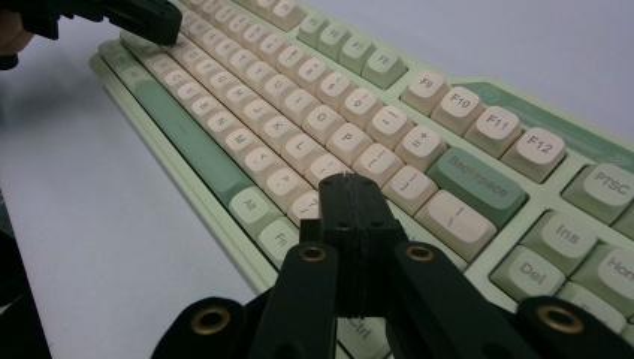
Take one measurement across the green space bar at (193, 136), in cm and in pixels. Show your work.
Actual span ≈ 1.7 cm
Edges: (178, 149), (202, 129)
Span in the image = √((202 - 178)² + (149 - 129)²) = 31 px
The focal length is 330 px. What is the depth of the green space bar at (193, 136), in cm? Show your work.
Distance = focal length · actual span / span in the image = 330 · 1.7 / 31 = 18.1 cm
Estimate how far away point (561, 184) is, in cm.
13.1
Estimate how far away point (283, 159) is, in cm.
16.6
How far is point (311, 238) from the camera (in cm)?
8.2
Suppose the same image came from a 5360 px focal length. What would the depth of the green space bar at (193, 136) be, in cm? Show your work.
Distance = focal length · actual span / span in the image = 5360 · 1.7 / 31 = 293.9 cm
